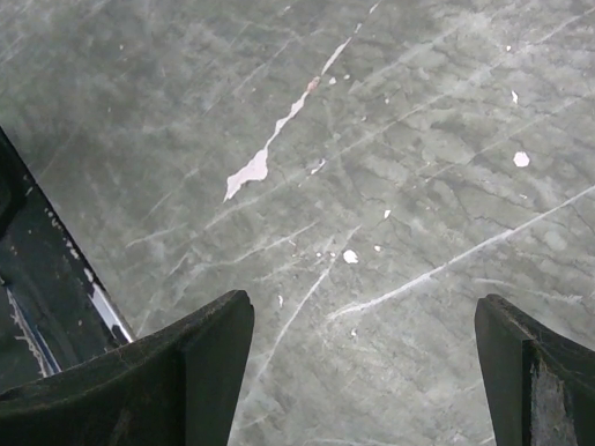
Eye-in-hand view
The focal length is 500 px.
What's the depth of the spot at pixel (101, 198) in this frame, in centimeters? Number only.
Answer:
36.1
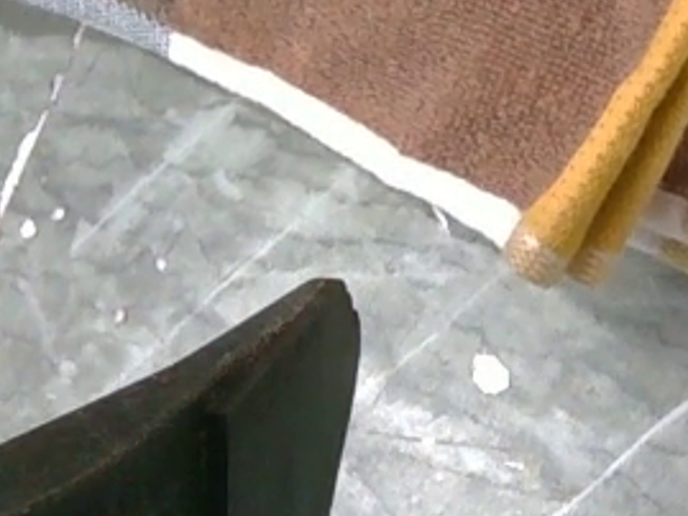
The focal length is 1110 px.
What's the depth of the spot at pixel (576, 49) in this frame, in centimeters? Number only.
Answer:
17.0
